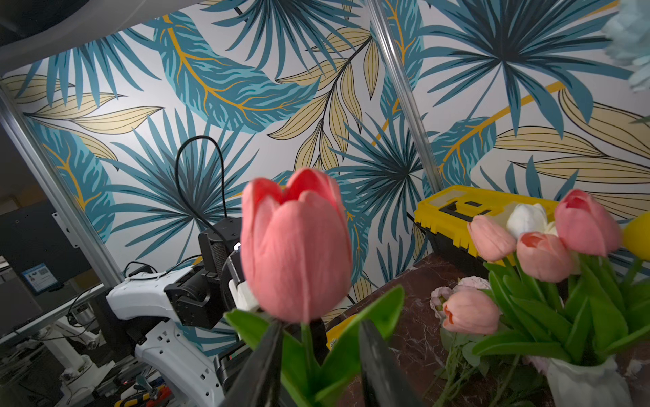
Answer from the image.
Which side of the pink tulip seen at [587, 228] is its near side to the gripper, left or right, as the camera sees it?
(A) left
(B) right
A
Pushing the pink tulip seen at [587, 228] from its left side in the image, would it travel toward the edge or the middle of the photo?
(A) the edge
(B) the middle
A
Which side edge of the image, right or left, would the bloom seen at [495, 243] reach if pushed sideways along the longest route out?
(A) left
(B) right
A
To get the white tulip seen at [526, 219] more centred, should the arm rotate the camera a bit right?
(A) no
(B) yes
B
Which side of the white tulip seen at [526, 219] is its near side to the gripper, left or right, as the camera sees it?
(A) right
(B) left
B
